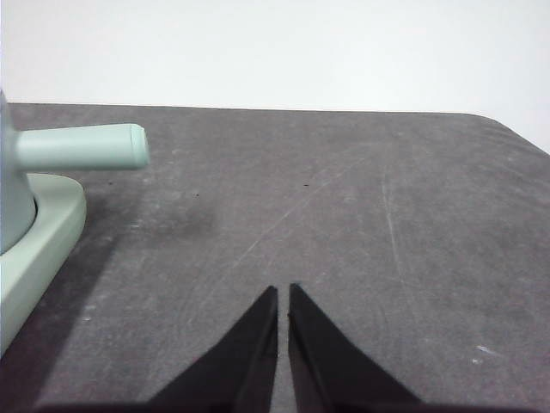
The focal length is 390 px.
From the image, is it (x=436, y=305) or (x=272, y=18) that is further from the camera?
(x=272, y=18)

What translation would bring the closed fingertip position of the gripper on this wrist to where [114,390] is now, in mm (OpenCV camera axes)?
(-100, 80, 108)

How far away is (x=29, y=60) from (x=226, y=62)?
12.74 inches

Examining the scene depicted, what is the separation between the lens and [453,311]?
11.74 inches

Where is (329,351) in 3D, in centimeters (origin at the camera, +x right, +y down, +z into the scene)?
(1.0, 3.1, 8.2)

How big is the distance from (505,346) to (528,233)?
169 millimetres

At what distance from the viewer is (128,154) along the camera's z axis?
0.842ft

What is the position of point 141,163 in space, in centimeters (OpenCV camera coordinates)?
(-9.5, -2.9, 26.3)

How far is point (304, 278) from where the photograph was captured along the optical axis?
32.3 centimetres

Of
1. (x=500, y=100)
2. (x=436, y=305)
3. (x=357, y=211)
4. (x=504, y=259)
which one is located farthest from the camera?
(x=500, y=100)

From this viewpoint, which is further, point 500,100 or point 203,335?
point 500,100

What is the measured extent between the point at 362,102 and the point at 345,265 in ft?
1.458

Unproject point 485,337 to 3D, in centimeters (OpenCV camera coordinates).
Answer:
(14.5, 9.4, 27.8)

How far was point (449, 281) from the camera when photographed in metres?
0.328

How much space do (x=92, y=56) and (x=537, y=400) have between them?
2.369 feet

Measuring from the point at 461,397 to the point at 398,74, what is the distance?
1.862ft

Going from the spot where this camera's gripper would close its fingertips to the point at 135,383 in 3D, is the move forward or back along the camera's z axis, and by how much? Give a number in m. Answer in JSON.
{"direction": "forward", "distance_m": 0.112}

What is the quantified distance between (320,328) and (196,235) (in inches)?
11.36

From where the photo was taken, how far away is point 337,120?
0.670m

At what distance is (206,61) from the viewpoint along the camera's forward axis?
65.7 centimetres

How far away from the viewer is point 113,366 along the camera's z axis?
244 millimetres

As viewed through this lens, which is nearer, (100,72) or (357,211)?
(357,211)

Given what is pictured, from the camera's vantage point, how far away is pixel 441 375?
250 millimetres

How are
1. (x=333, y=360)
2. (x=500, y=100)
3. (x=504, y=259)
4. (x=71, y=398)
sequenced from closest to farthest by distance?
(x=333, y=360) < (x=71, y=398) < (x=504, y=259) < (x=500, y=100)

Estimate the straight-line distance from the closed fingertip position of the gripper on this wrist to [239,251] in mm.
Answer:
229

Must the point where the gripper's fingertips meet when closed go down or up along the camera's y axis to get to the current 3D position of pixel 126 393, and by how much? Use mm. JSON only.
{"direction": "down", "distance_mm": 81}

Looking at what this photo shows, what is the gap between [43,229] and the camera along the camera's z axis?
27.1cm
